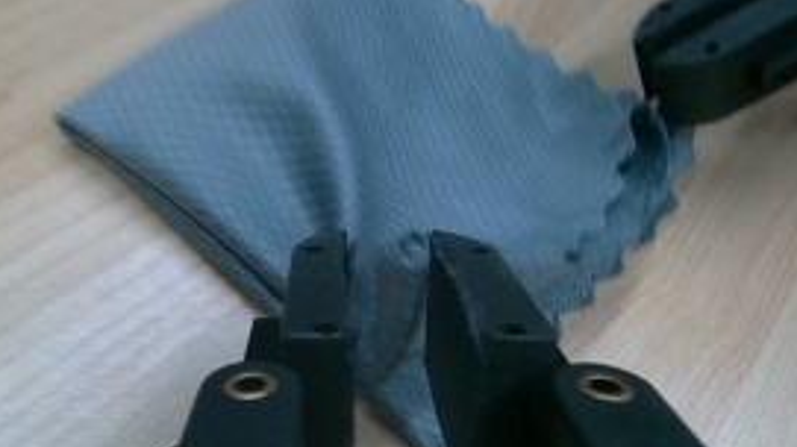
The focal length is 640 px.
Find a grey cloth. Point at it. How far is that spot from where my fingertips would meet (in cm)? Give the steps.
Where the fingertips would meet: at (381, 292), depth ~ 11.4 cm
Grey cloth: at (342, 110), depth ~ 15.5 cm
Ahead = object depth - fingertip depth = 15.5 - 11.4 = 4.1 cm
Right of the fingertips ~ -0.6 cm
Down from the fingertips ~ -4.2 cm
Total distance = sqrt(ahead**2 + right**2 + down**2) = sqrt(4.1**2 + (-0.6)**2 + (-4.2)**2) = 5.9 cm
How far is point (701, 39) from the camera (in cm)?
14.8
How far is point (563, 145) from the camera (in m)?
0.17
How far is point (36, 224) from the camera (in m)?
0.14
